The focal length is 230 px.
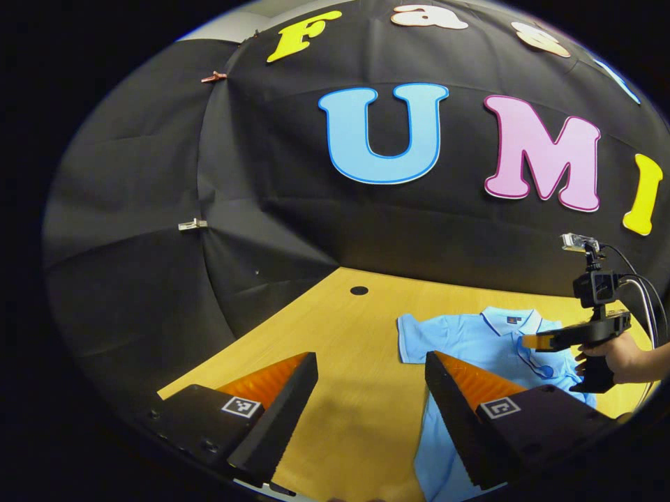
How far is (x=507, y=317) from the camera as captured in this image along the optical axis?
39.9 cm

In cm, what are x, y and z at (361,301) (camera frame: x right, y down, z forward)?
(6.4, 14.3, 54.9)

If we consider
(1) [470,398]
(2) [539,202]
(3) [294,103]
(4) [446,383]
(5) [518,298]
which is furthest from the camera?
(3) [294,103]

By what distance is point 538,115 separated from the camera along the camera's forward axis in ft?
0.837

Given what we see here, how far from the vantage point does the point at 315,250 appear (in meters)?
0.737

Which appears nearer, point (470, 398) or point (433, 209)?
point (470, 398)

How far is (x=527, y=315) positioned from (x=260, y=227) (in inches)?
32.46

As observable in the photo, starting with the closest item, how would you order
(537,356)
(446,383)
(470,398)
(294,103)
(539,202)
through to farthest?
(470,398) → (446,383) → (537,356) → (539,202) → (294,103)

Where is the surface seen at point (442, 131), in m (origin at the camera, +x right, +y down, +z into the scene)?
(0.227, -0.315, 0.402)

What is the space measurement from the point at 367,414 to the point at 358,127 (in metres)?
0.660

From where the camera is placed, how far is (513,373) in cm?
24.1

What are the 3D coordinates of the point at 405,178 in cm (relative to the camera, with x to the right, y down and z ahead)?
(15.9, -19.8, 49.1)

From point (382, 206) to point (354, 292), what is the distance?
0.881 feet

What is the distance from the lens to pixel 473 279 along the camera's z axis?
0.543 meters

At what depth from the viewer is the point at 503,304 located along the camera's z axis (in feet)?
1.469

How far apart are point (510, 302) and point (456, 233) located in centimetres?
26.7

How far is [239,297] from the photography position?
2.496ft

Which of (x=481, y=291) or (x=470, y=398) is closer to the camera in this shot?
(x=470, y=398)

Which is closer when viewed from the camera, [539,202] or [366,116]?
[539,202]

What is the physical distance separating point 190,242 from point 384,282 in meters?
0.651

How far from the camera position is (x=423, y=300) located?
52.3cm

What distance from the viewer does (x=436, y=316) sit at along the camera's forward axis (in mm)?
452

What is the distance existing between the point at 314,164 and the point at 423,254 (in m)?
0.416
